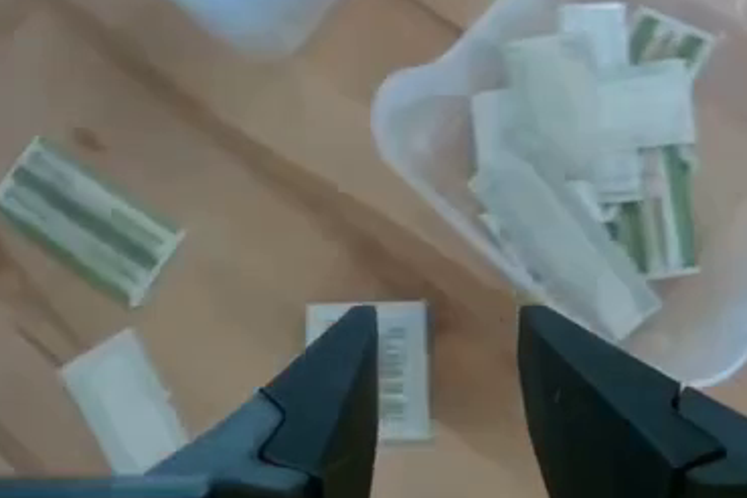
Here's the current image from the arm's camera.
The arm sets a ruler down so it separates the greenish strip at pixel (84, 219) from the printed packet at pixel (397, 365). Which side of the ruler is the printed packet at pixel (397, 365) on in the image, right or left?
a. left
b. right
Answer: b
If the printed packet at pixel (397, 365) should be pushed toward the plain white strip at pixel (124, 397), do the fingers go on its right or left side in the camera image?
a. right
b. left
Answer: a
